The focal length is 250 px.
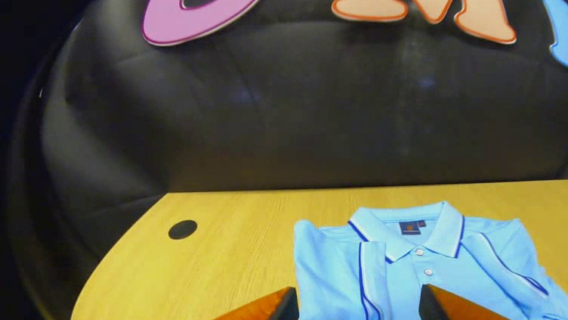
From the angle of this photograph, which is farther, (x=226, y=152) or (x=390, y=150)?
(x=226, y=152)

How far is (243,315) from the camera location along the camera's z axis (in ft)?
0.330

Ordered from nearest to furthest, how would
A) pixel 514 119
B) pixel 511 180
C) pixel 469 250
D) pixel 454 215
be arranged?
1. pixel 469 250
2. pixel 454 215
3. pixel 514 119
4. pixel 511 180

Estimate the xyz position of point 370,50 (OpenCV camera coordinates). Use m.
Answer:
(0.108, -0.184, 0.302)

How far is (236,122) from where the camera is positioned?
0.379 meters

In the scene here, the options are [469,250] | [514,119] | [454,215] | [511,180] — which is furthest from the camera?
[511,180]

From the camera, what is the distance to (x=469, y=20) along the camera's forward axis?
239 mm

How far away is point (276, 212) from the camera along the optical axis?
1.196 feet

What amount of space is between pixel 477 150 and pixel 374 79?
0.236 m

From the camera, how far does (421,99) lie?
314 mm

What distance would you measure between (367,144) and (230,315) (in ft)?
1.085

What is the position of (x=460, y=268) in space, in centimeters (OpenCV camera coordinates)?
(17.3, 12.6, 17.2)

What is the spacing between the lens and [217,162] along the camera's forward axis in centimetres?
41.5

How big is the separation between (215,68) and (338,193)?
30.8 cm

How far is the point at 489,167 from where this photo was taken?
0.332 meters

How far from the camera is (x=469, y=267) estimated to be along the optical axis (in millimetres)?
170

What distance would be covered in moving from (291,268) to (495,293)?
0.715ft

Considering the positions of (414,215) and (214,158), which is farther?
(214,158)

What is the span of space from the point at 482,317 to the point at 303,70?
14.25 inches

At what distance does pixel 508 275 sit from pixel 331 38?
1.312 ft

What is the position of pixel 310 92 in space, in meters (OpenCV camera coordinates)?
(0.033, -0.112, 0.344)

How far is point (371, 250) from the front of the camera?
0.765 ft

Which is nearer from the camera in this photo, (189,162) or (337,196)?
(337,196)
